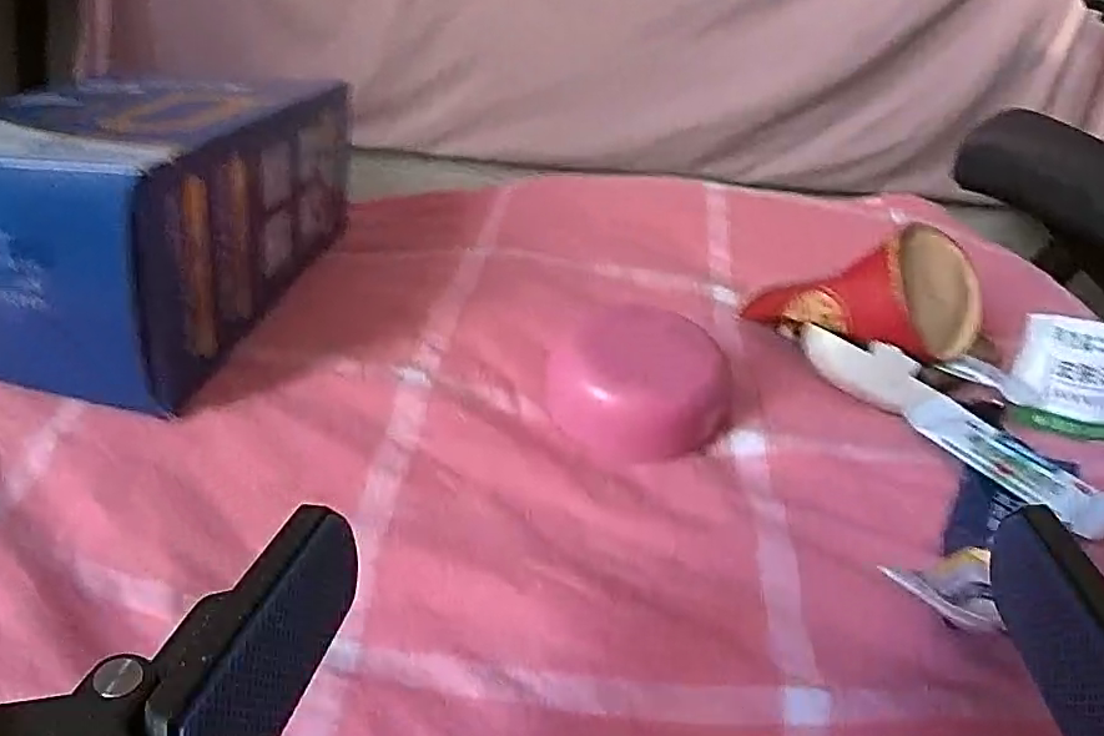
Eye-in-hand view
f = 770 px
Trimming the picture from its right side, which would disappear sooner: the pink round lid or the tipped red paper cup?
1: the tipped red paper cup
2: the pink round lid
1

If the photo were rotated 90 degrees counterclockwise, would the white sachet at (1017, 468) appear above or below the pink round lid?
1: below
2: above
2

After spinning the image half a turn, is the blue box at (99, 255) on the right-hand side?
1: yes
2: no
1

